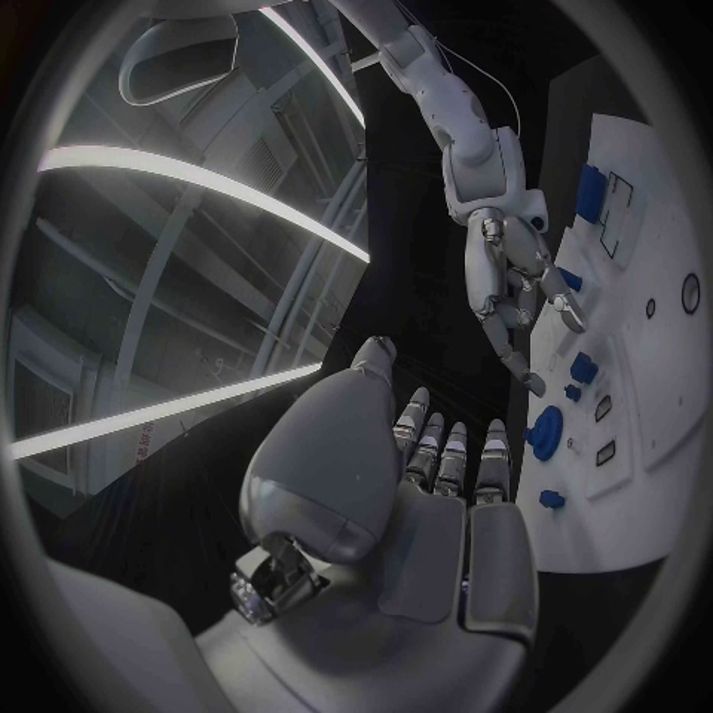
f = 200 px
[INFO] the point at 210,306 range from camera: 181 cm
[INFO] the point at 241,259 z-depth: 193 cm
[INFO] the point at 254,351/the point at 358,297 farther from lens: the point at 254,351
[INFO] which nearer the point at 441,263 or the point at 214,327: the point at 441,263
[INFO] straight-line distance the point at 241,259 to the point at 334,204: 146 cm
